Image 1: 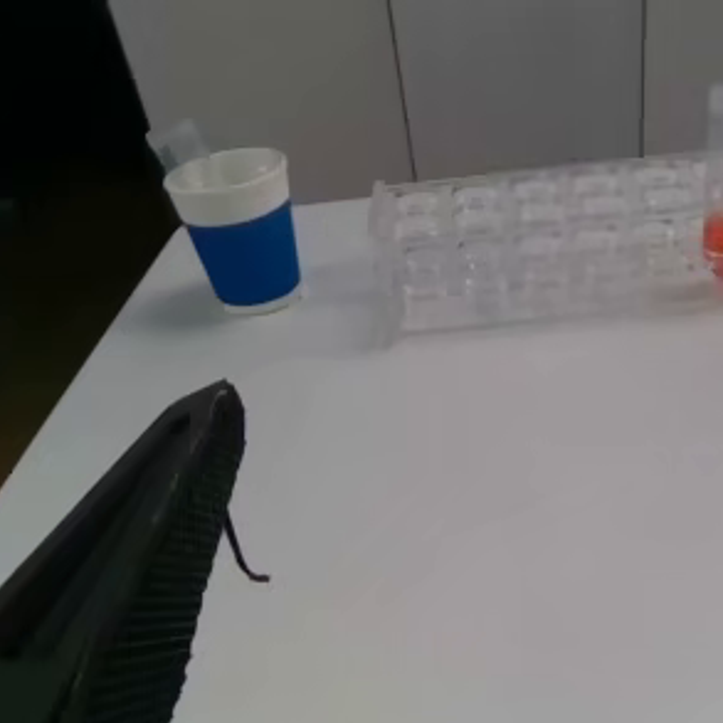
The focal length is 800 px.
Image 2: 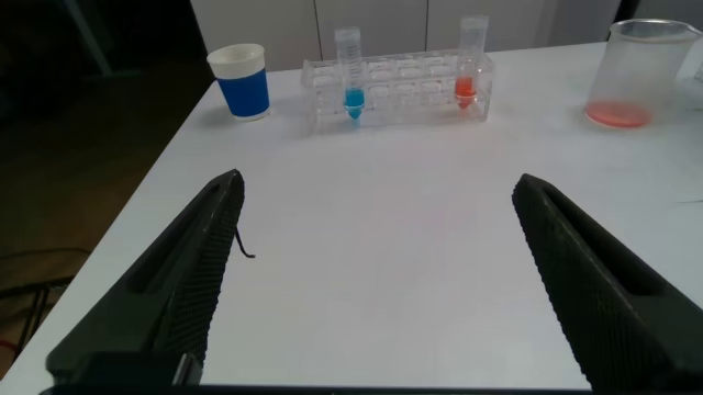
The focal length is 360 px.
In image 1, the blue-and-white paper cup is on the left.
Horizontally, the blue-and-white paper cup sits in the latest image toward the left.
